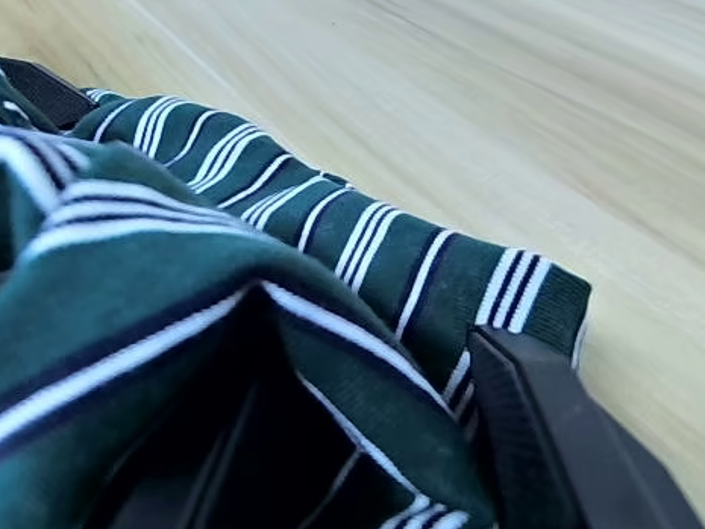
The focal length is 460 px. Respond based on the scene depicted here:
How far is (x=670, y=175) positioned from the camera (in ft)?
0.47

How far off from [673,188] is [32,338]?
16.9 cm

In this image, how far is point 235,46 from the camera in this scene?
0.24 m

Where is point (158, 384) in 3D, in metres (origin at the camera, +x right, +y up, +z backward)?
(-0.026, -0.016, -0.065)

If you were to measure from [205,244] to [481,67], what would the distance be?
0.17m

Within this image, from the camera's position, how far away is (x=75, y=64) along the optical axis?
25.5cm

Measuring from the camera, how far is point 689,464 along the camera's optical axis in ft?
0.31

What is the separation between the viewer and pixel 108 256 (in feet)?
0.23

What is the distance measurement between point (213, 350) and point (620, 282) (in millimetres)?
113

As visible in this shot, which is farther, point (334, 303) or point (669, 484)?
point (334, 303)

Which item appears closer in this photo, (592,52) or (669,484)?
(669,484)

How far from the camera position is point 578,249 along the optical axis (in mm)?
136

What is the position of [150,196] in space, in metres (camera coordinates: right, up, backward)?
(-0.032, 0.011, -0.079)

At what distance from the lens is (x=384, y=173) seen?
0.561 feet

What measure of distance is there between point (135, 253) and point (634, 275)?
0.13 meters

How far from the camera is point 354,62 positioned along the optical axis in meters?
0.22

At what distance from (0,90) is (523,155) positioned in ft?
0.59

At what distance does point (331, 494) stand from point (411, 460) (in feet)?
0.07

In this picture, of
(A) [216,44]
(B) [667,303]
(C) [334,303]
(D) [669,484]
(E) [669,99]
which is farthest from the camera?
(A) [216,44]

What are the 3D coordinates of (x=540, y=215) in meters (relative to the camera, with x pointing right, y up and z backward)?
(0.062, 0.016, -0.146)

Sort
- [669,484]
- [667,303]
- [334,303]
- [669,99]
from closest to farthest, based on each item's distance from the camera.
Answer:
1. [669,484]
2. [334,303]
3. [667,303]
4. [669,99]

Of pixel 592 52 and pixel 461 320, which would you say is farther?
pixel 592 52

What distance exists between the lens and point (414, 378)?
7.7 cm
